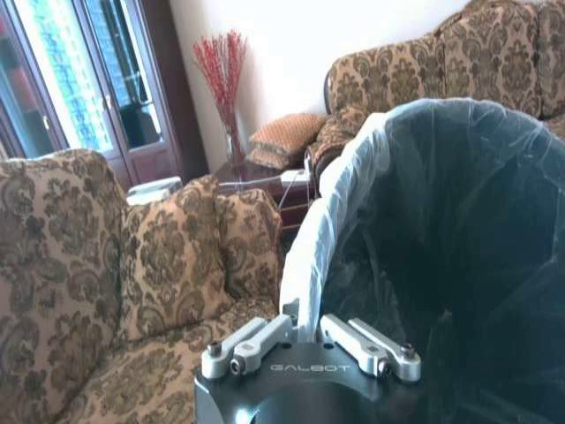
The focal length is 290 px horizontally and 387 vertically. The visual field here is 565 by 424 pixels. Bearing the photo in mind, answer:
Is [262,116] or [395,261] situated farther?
[262,116]

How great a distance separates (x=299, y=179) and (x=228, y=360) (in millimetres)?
1505

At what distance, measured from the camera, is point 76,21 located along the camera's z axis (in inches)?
74.69

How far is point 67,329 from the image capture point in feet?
2.877

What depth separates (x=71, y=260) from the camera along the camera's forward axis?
93.6cm

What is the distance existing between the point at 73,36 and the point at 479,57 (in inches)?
104.99

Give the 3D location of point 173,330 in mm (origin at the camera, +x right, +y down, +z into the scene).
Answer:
(-389, 298, 965)

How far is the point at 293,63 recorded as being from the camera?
2192mm

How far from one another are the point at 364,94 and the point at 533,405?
1.824 metres

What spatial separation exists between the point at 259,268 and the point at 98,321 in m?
0.563

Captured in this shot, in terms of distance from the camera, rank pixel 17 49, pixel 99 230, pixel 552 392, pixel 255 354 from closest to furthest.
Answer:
pixel 255 354
pixel 552 392
pixel 99 230
pixel 17 49

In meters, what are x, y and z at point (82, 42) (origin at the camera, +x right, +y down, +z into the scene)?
(-1.408, -0.877, 1.938)

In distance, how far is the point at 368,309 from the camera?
26.0 centimetres

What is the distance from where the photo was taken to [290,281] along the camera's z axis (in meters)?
0.191

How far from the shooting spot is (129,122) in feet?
6.938

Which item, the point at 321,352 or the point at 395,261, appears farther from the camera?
the point at 395,261

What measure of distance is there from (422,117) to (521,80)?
2061 mm

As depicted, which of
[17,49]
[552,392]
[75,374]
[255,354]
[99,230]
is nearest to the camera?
[255,354]

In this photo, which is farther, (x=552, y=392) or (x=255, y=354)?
(x=552, y=392)

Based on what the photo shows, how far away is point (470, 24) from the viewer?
1.750 meters

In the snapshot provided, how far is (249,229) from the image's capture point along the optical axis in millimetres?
1061

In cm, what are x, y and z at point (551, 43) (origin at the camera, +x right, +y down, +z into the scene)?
(153.7, -74.3, 166.9)
